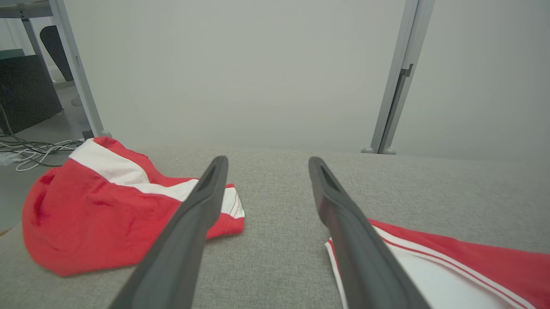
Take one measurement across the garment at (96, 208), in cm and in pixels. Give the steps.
Actual span: about 15.3 cm
Opposite edges: (52, 270), (137, 153)
Span in pixels = sqrt((137 - 52)^2 + (270 - 153)^2) = 145 px
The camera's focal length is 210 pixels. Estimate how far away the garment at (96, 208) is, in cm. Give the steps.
Depth = focal length * actual span / span in pixels = 210 * 15.3 / 145 = 22.2 cm
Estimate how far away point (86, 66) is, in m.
0.664
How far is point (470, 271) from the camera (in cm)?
18.1
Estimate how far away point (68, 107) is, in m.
1.636
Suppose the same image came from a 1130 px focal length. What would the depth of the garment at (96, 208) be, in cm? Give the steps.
Depth = focal length * actual span / span in pixels = 1130 * 15.3 / 145 = 119.2 cm
